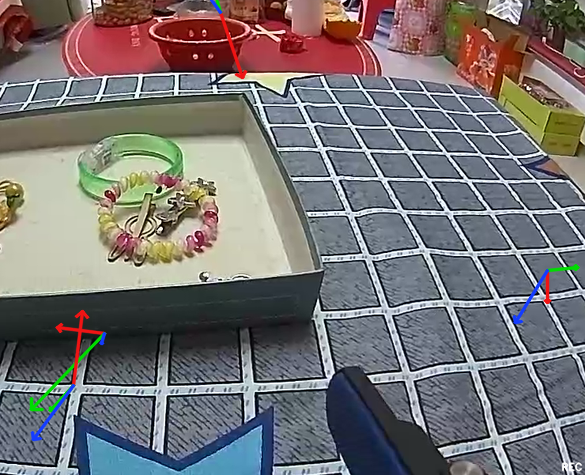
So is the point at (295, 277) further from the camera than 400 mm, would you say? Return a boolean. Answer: False
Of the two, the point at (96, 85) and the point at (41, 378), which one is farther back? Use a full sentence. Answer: In terms of distance to the camera, between the point at (96, 85) and the point at (41, 378) the larger belongs to the point at (96, 85).
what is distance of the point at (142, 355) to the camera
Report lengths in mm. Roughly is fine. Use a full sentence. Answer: The camera depth at the point at (142, 355) is 218 mm.
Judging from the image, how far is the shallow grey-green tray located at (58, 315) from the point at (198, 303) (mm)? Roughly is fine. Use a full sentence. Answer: The segment joining the shallow grey-green tray located at (58, 315) and the point at (198, 303) has a length of 66 mm.
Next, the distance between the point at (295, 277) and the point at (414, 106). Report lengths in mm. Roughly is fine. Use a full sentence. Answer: The estimated distance from the point at (414, 106) to the point at (295, 277) is 330 mm.
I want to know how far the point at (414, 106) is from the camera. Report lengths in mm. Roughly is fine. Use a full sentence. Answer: The range from the camera to the point at (414, 106) is 487 mm.
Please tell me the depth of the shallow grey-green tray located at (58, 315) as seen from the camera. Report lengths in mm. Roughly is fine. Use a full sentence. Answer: From the viewpoint of this photo, the shallow grey-green tray located at (58, 315) is 203 mm away.
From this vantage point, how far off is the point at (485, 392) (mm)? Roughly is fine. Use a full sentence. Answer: In this image, the depth of the point at (485, 392) is roughly 226 mm.
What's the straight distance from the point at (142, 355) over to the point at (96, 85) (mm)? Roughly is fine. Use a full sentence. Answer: Going straight from the point at (142, 355) to the point at (96, 85) covers 356 mm.
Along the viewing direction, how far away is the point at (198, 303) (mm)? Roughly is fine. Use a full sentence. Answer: In this image, the depth of the point at (198, 303) is roughly 219 mm.
